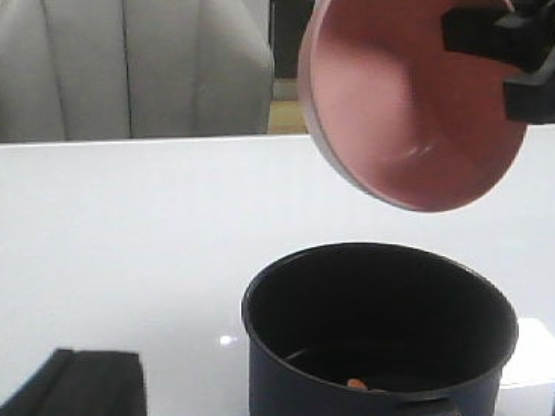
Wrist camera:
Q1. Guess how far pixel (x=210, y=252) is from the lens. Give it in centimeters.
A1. 68.9 centimeters from the camera.

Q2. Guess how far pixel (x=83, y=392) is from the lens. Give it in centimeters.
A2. 9.3 centimeters from the camera.

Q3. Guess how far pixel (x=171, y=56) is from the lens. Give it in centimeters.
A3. 136.2 centimeters from the camera.

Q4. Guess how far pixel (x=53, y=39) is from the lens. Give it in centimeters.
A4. 130.2 centimeters from the camera.

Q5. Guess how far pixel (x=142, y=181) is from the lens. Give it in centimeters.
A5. 83.0 centimeters from the camera.

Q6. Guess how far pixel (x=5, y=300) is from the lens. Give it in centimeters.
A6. 61.0 centimeters from the camera.

